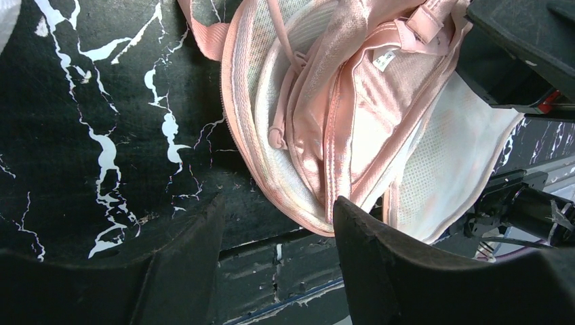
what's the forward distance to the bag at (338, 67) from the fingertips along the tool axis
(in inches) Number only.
2.4

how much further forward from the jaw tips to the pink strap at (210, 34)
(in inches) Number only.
2.5

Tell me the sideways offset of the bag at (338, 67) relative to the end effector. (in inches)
right: 1.3

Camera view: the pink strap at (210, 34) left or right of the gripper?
left

